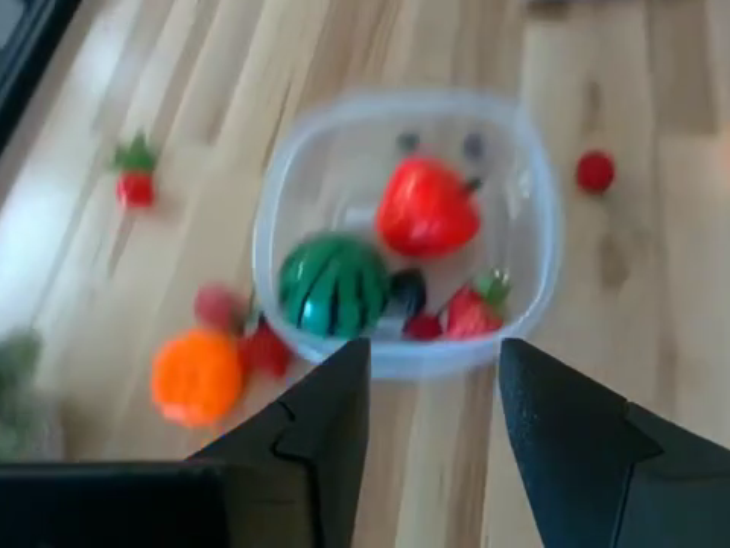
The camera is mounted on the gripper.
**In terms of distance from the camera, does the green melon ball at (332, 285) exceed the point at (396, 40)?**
no

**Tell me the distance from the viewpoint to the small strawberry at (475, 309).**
26.6 centimeters

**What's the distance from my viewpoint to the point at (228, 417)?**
29.7 centimeters

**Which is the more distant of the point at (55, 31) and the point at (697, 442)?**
the point at (55, 31)

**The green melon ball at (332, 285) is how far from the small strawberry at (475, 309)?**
7.9 centimeters

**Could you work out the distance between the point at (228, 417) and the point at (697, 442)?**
27.4 centimeters

